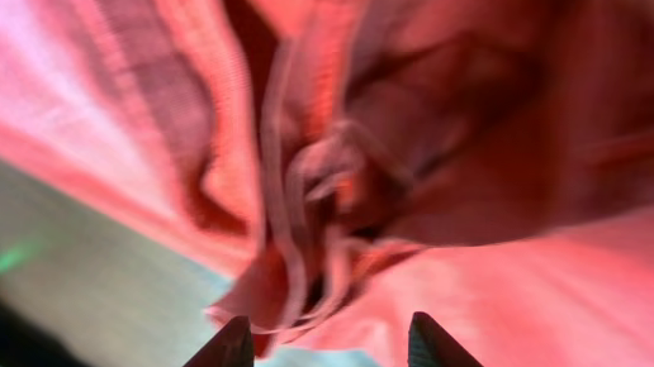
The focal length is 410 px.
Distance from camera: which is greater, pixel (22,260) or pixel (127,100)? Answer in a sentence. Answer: Measured from the camera, the farther of pixel (22,260) and pixel (127,100) is pixel (22,260).
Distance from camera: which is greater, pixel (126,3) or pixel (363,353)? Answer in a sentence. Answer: Measured from the camera, the farther of pixel (126,3) and pixel (363,353) is pixel (363,353).
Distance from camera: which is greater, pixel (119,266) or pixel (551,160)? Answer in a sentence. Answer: Measured from the camera, the farther of pixel (119,266) and pixel (551,160) is pixel (119,266).
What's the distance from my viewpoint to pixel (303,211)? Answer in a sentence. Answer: Along the camera's viewing axis, pixel (303,211) is 123 mm out.
